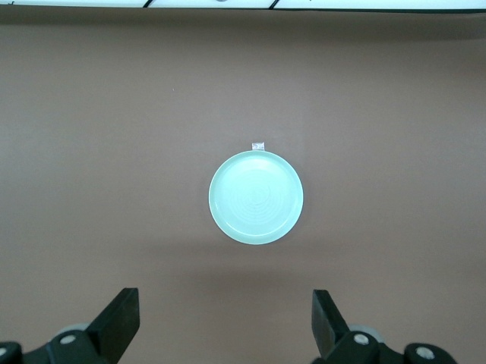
Tell me how much farther the gripper must advance to line up with the green plate @ (x=255, y=189). Report lengths in inches. Just the number.
Answer: 16.8
Looking at this frame, should the TCP go left to align with the green plate @ (x=255, y=189)?
Answer: no
